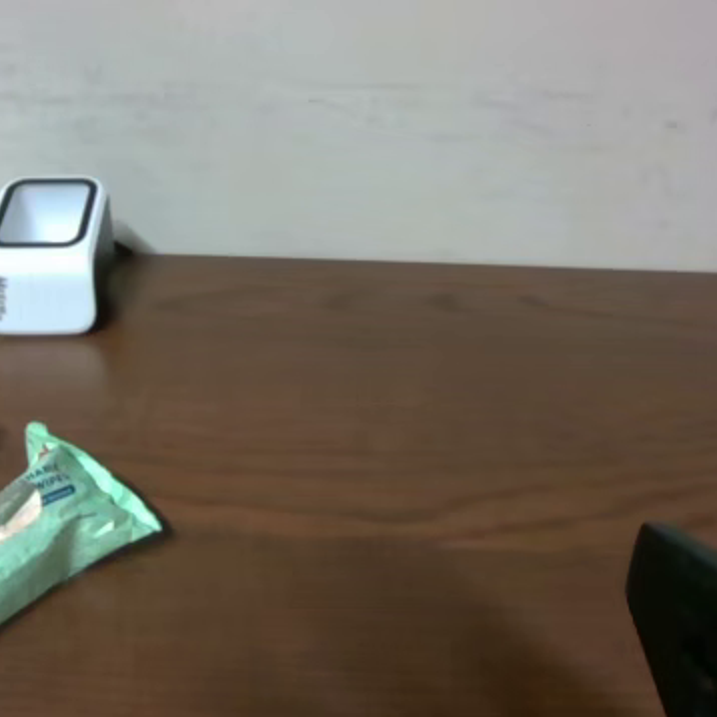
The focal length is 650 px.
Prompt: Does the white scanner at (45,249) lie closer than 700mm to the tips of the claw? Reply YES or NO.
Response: YES

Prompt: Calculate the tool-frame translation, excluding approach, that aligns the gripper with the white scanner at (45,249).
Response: left by 172mm, down by 48mm

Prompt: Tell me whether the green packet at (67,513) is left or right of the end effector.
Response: left

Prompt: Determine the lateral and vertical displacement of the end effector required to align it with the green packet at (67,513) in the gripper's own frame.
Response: left by 95mm, down by 104mm

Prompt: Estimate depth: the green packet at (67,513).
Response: about 277mm

